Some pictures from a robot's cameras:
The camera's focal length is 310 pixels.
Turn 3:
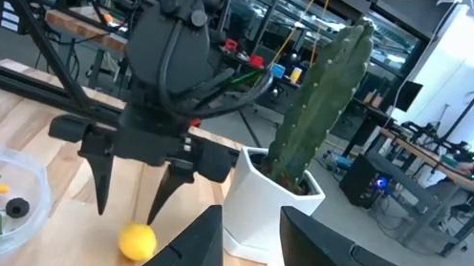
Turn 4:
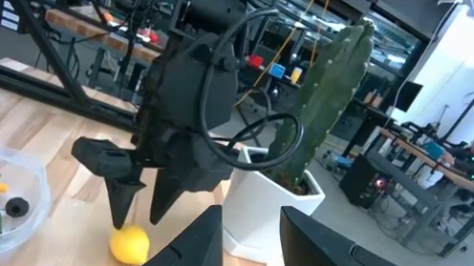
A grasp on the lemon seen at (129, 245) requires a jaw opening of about 46 mm.
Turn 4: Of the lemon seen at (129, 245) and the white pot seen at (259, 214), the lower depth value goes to the lemon.
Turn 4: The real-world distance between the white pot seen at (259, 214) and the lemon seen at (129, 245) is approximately 183 mm.
